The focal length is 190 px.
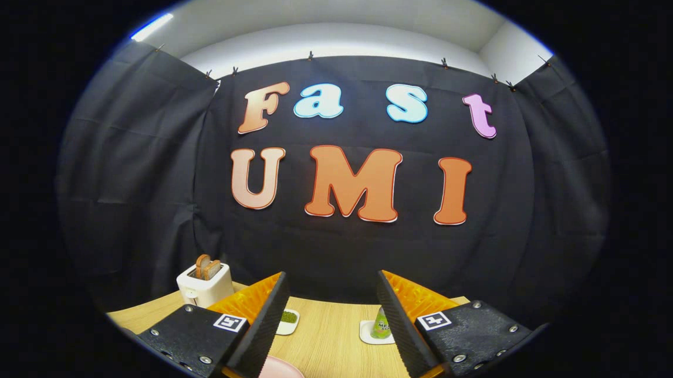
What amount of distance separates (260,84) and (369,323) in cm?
130.9

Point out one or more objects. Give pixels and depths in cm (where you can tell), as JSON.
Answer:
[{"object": "white toaster", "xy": [205, 286], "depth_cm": 35.4}, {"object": "small white dish", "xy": [288, 322], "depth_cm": 44.4}, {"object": "white coaster", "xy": [366, 336], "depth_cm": 39.3}, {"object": "wooden bench", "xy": [328, 340]}]

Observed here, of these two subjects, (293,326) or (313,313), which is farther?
(313,313)

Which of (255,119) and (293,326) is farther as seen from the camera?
(255,119)

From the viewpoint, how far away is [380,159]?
0.718 meters

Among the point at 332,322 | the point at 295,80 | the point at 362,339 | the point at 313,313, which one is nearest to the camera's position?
the point at 362,339

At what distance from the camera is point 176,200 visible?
739mm

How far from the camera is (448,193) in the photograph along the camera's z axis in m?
0.669

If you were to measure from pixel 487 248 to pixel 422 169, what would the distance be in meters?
0.521

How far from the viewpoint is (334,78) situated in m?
0.759

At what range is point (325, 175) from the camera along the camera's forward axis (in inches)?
29.80

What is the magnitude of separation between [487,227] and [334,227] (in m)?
0.673

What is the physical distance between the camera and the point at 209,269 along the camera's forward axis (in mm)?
411

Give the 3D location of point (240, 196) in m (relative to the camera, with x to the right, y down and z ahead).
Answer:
(-0.454, 0.035, 0.829)

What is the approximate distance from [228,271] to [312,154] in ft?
1.958

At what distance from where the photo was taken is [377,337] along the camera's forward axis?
14.42 inches

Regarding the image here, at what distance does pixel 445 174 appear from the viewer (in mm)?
672

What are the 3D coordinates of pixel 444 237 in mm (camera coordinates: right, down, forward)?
(438, 221, 668)
